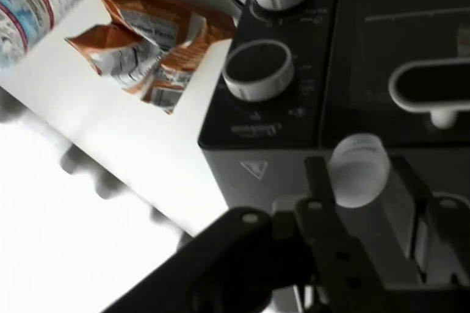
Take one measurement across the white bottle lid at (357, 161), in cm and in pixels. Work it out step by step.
Physical span ≈ 2.6 cm
Edges: (351, 135), (368, 203)
Span in the image = √((368 - 351)² + (203 - 135)²) = 70 px
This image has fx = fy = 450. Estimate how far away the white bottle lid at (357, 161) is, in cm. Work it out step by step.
Depth = focal length · physical span / span in the image = 450 · 2.6 / 70 = 16.7 cm
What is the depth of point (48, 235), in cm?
64.5
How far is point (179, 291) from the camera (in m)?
0.093
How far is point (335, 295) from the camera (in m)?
0.084
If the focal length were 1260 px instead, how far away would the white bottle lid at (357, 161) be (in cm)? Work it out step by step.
Depth = focal length · physical span / span in the image = 1260 · 2.6 / 70 = 46.8 cm
